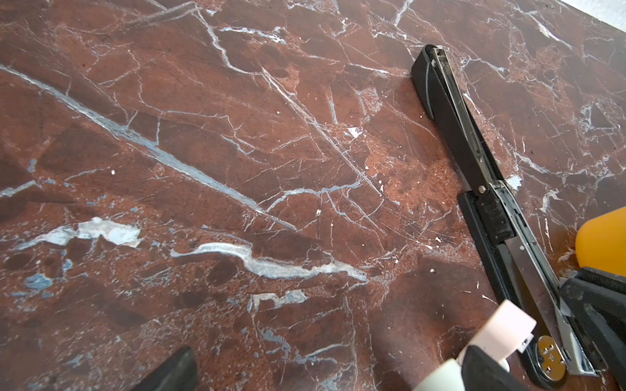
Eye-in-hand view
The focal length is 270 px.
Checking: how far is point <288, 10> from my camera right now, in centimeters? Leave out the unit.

26.9

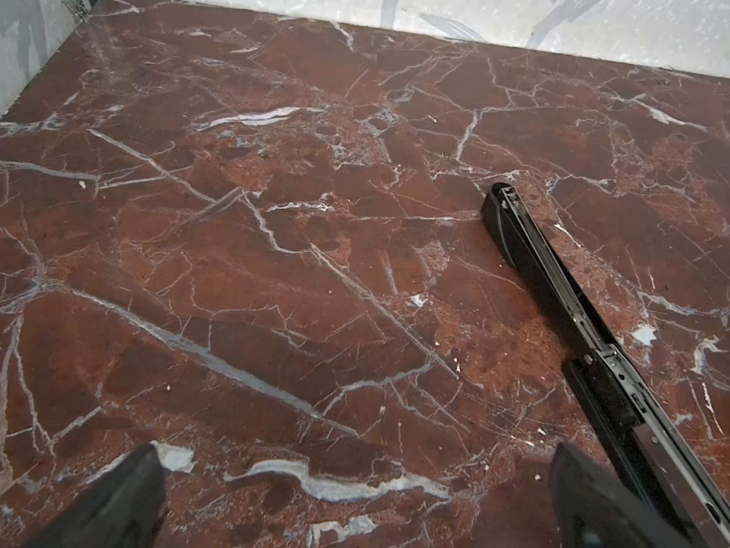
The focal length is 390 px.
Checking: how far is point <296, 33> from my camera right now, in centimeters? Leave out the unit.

45.3

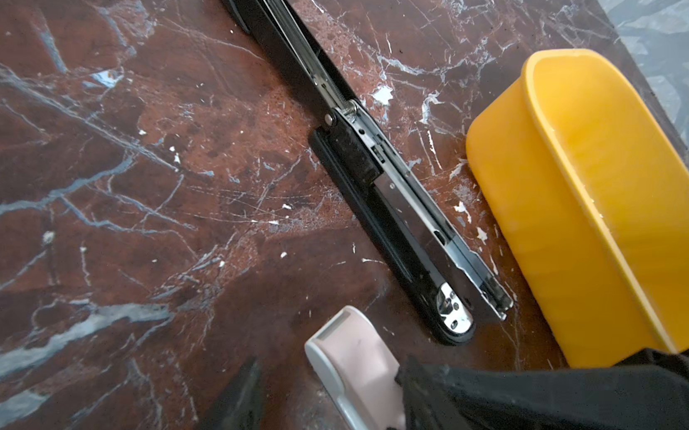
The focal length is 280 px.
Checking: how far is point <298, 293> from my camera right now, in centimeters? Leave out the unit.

14.6

